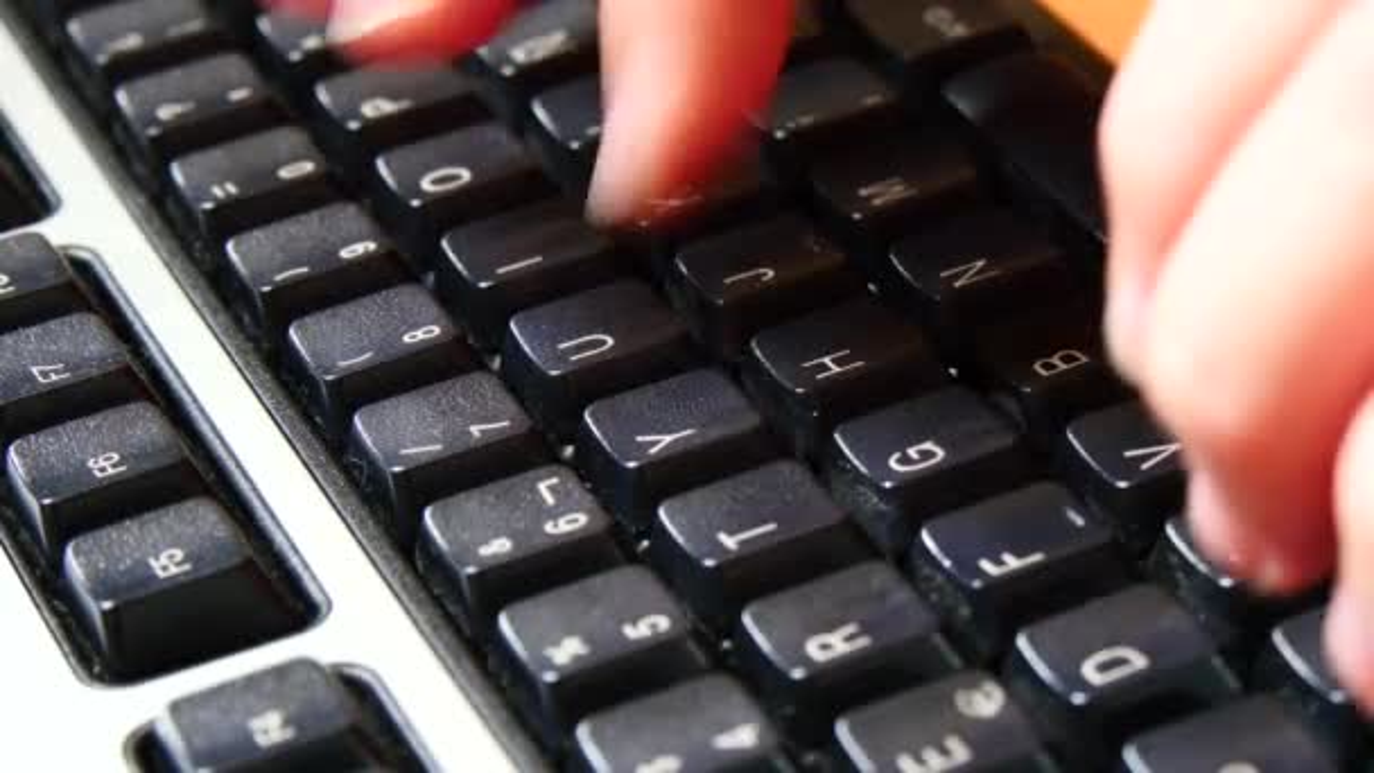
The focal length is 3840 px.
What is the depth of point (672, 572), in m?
0.36
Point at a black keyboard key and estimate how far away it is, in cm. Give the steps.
Pixel: (170, 591)
Opposite edges: (66, 582), (285, 602)
Size in pixels = sqrt((285 - 66)**2 + (602 - 582)**2) = 220 px
True size ~ 2.1 cm
Depth = focal length * true size / size in pixels = 3840 * 2.1 / 220 = 36.7 cm
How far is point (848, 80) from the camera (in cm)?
41.7
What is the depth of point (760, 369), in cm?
38.4
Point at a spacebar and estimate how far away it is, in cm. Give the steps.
Pixel: (1038, 129)
Opposite edges: (988, 64), (1103, 238)
Size in pixels = sqrt((1103 - 988)**2 + (238 - 64)**2) = 209 px
True size ~ 2.2 cm
Depth = focal length * true size / size in pixels = 3840 * 2.2 / 209 = 40.4 cm
